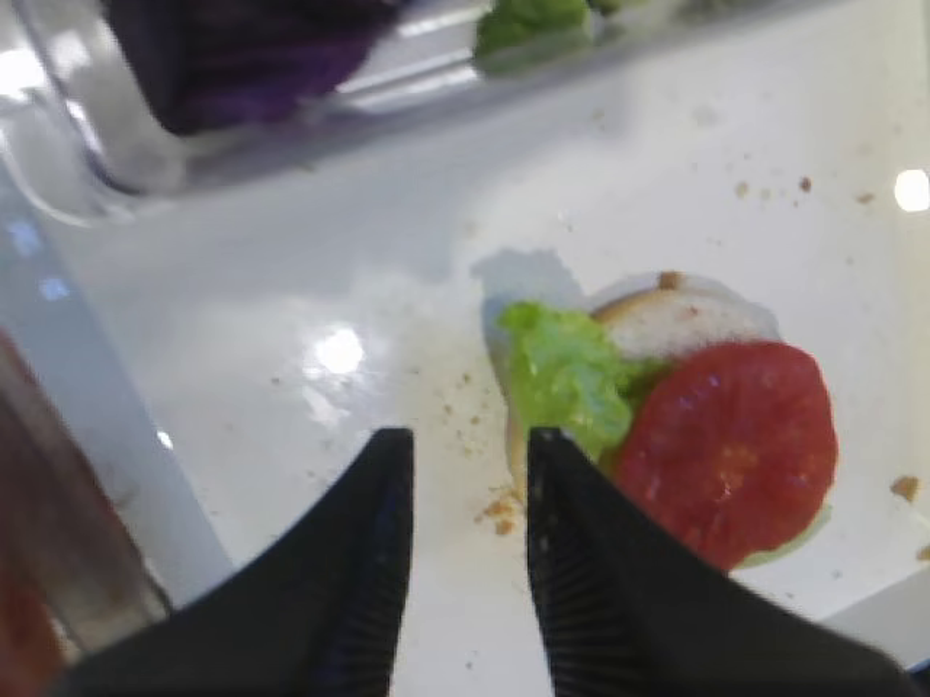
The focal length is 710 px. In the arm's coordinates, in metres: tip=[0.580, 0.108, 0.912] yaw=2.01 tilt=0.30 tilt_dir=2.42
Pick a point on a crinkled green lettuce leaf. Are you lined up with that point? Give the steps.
Crinkled green lettuce leaf: pixel (573, 384)
Where the gripper would land: (394, 354)
Error right in the picture: about 0.037 m
Error up in the picture: about -0.001 m
Picture right, in the arm's axes = (cos(yaw), sin(yaw)) = (cos(2.01), sin(2.01)) = (-0.425, 0.905)
Picture up, in the arm's axes = (-sin(yaw), cos(yaw)) = (-0.905, -0.425)
Move = error right * picture right + error up * picture up = 0.037 * (-0.425, 0.905) + (-0.001) * (-0.905, -0.425) = (-0.015, 0.034) m
New position = tip + move = (0.580, 0.108) + (-0.015, 0.034) = (0.565, 0.142) m
Distance to move = sqrt((-0.015)^2 + 0.034^2) = 0.037 m
Lined up (within 0.02 m)? 0.037 >= 0.02, so no
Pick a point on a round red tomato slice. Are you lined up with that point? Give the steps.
Round red tomato slice: pixel (728, 453)
Where the gripper would land: (394, 354)
Error right in the picture: about 0.083 m
Error up in the picture: about -0.026 m
Picture right, in the arm's axes = (cos(yaw), sin(yaw)) = (cos(2.01), sin(2.01)) = (-0.425, 0.905)
Picture up, in the arm's axes = (-sin(yaw), cos(yaw)) = (-0.905, -0.425)
Move = error right * picture right + error up * picture up = 0.083 * (-0.425, 0.905) + (-0.026) * (-0.905, -0.425) = (-0.012, 0.086) m
New position = tip + move = (0.580, 0.108) + (-0.012, 0.086) = (0.568, 0.194) m
Distance to move = sqrt((-0.012)^2 + 0.086^2) = 0.087 m
Lined up (within 0.02 m)? 0.087 >= 0.02, so no
